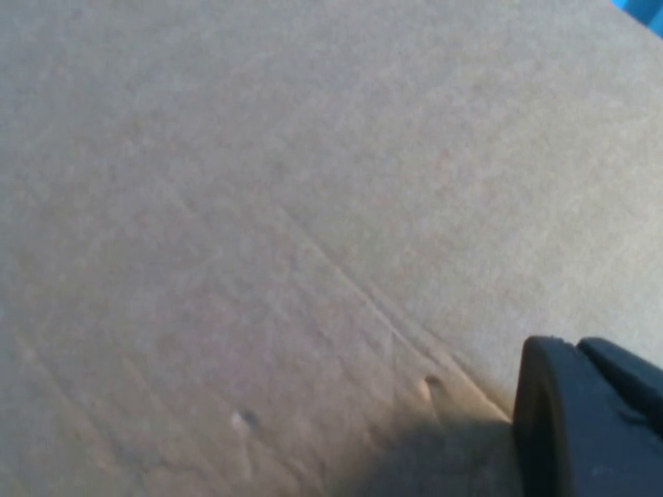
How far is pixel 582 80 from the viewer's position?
0.161 m

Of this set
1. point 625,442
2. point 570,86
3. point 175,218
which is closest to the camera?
point 625,442

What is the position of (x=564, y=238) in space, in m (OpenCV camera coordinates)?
(0.047, -0.003, 0.130)

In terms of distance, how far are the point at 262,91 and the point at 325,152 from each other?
20 millimetres

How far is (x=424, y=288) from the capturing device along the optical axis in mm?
117

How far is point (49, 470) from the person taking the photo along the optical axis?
8.7 cm

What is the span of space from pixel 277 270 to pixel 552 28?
0.368 ft

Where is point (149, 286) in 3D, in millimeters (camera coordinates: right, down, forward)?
(-31, 5, 105)

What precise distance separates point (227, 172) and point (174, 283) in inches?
1.04

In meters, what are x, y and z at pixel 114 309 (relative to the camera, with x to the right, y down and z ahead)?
(-0.035, 0.009, 0.102)

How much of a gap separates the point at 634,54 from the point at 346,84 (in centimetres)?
8.5

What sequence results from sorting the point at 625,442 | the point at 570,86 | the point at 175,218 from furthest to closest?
the point at 570,86
the point at 175,218
the point at 625,442

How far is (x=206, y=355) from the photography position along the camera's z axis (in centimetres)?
10.1

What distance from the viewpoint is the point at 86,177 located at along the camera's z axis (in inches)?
4.50

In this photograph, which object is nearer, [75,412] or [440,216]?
[75,412]

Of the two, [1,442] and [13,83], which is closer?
[1,442]

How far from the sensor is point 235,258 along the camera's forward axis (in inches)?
4.39

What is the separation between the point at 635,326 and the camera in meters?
0.122

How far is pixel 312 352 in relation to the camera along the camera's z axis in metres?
0.105

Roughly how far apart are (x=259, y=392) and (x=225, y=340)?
10 mm

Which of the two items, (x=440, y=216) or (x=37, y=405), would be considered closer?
(x=37, y=405)

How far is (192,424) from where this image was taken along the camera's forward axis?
0.310 ft

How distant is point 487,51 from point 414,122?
0.119ft
